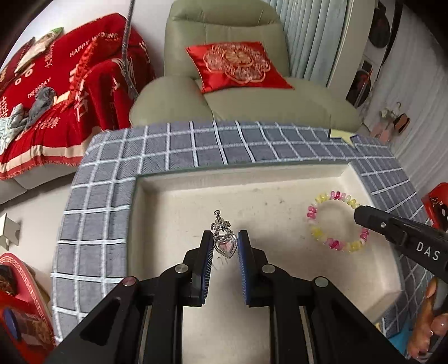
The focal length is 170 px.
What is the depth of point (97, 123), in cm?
52.2
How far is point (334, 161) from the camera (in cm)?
20.9
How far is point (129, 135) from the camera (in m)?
0.25
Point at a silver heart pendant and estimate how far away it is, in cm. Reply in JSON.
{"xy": [226, 243], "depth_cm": 12.7}
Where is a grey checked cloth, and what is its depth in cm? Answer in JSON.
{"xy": [89, 264], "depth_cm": 13.1}
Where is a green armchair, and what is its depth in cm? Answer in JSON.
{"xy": [173, 97], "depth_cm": 46.6}
